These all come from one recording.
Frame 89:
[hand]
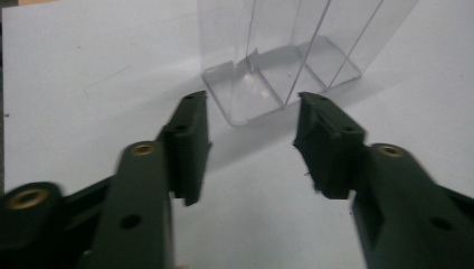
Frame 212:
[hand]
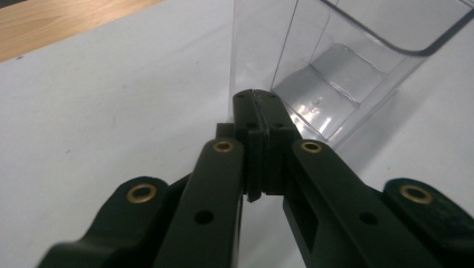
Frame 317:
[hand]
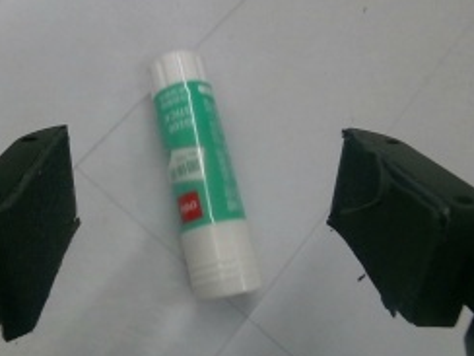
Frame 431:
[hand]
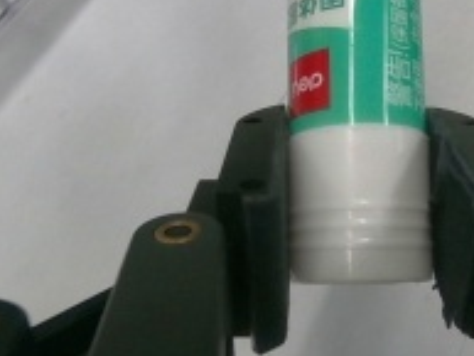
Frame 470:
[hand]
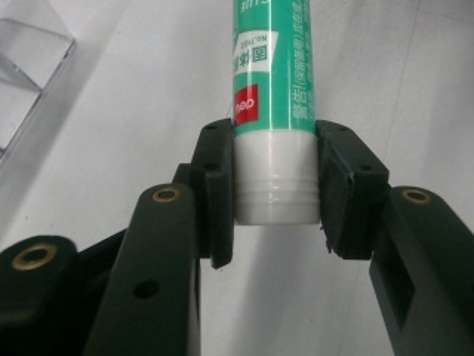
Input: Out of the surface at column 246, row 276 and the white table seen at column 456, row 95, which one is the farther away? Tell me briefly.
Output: The white table seen at column 456, row 95 lies farther out.
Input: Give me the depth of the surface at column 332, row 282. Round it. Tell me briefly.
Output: About 16 cm.
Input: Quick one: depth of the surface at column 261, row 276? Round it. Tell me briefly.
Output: About 16 cm from the camera.
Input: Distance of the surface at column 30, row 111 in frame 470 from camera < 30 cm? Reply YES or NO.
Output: YES
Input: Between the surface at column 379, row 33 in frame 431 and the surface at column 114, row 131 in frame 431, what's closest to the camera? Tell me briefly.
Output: I'd say the surface at column 379, row 33 in frame 431.
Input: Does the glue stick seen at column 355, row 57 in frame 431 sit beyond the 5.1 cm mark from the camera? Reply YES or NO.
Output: YES
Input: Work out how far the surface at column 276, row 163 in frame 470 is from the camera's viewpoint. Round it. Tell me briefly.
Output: About 8 cm.
